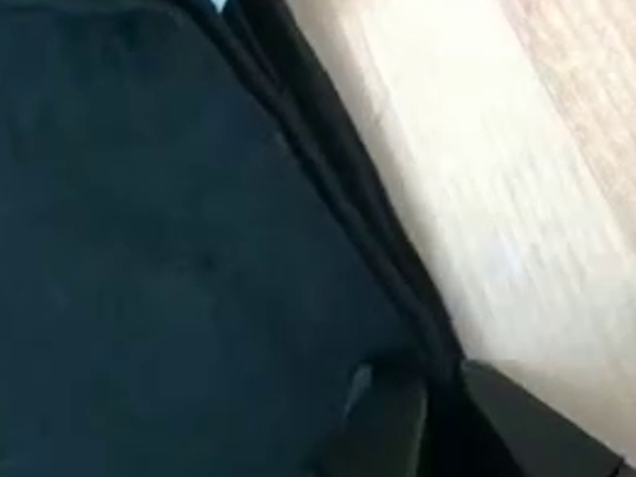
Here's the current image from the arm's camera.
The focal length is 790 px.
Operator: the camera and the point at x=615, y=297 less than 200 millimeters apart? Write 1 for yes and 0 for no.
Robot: 1
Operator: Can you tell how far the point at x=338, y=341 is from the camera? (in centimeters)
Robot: Close to 12.2 centimeters.
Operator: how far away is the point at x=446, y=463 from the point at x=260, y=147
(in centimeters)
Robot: That's roughly 6.4 centimeters.
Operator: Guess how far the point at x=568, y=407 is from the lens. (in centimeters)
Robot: Roughly 11.6 centimeters from the viewpoint.
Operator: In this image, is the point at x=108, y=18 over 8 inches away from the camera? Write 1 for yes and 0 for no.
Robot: 0
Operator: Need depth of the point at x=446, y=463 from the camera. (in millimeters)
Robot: Looks like 90 millimeters.
